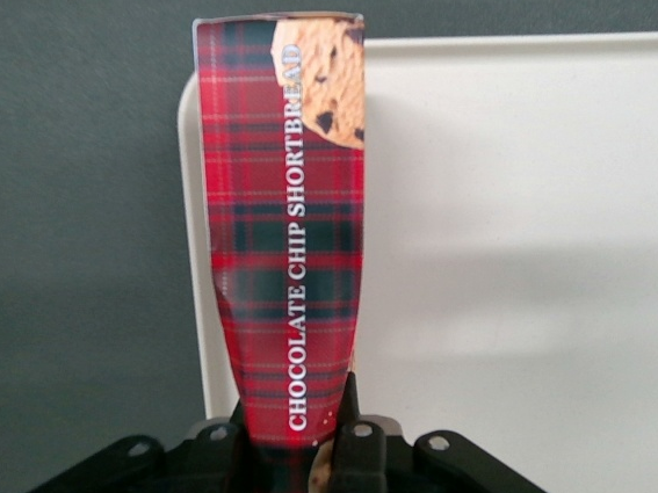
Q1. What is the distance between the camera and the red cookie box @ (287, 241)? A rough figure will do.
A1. around 0.11 m

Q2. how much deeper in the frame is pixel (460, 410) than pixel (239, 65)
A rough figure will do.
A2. around 0.14 m

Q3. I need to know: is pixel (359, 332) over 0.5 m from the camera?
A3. no

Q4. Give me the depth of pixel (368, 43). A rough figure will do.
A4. around 0.21 m

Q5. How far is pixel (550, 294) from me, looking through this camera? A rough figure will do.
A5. around 0.24 m

